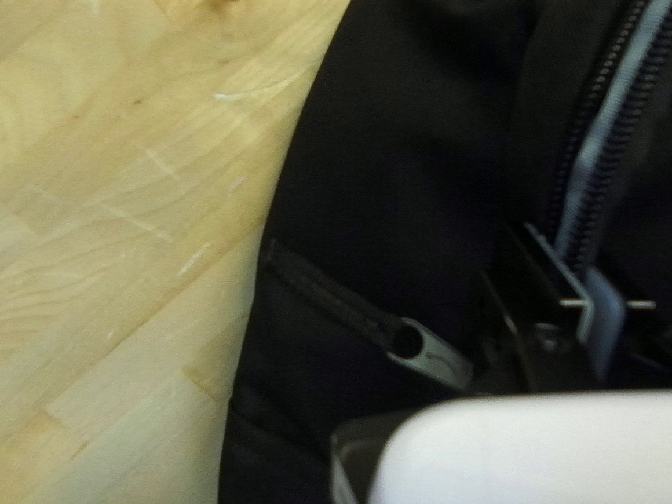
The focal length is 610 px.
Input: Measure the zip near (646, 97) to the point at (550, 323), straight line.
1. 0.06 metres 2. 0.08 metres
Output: 1. 0.06 metres
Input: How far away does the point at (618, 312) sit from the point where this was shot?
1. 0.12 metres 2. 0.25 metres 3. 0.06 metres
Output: 1. 0.12 metres
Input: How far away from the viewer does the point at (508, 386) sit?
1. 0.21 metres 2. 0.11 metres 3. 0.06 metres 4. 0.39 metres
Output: 2. 0.11 metres
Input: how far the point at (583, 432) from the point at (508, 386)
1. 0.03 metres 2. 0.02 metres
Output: 1. 0.03 metres
